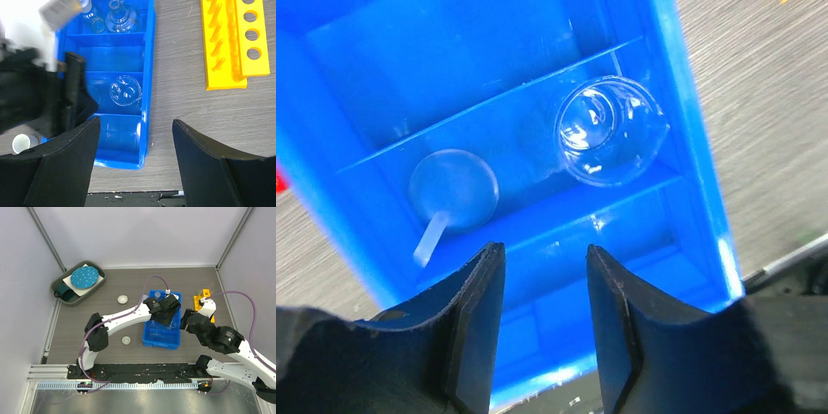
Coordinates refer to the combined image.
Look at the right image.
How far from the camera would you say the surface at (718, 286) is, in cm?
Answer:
21.7 centimetres
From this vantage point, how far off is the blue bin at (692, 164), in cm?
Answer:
17.8 centimetres
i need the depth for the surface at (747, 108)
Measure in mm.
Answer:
255 millimetres
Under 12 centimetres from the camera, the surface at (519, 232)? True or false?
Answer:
false
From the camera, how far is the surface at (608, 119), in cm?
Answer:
23.2 centimetres
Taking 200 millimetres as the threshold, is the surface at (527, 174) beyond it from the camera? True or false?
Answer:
true
